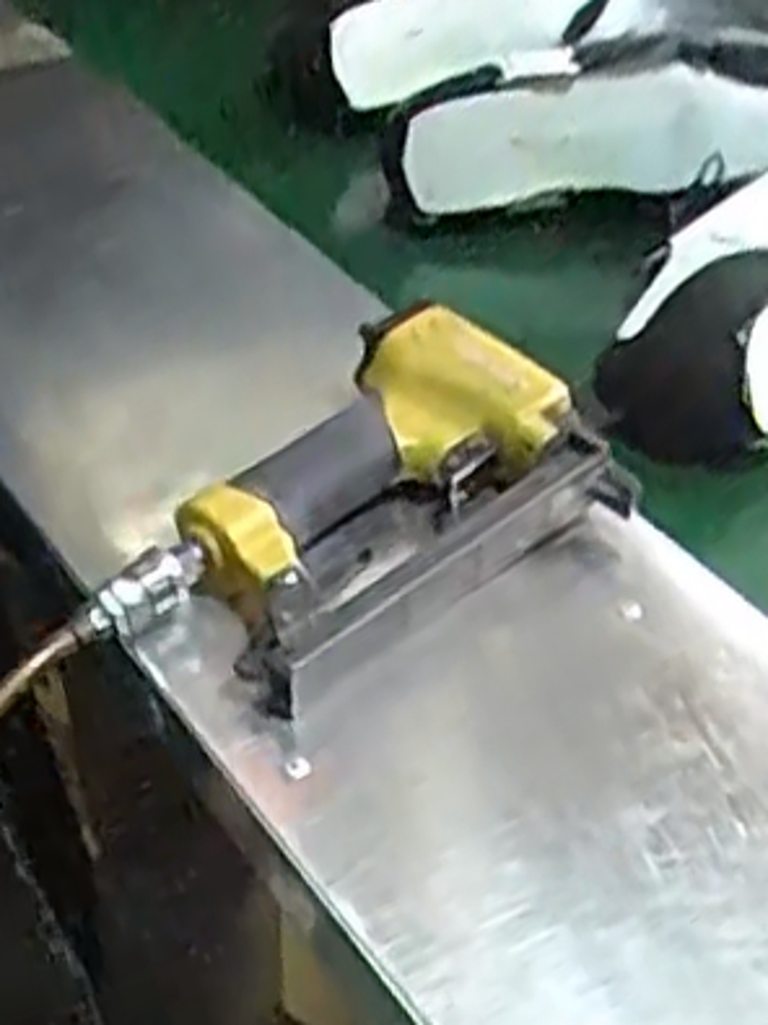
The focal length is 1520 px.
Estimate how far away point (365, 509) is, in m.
0.60
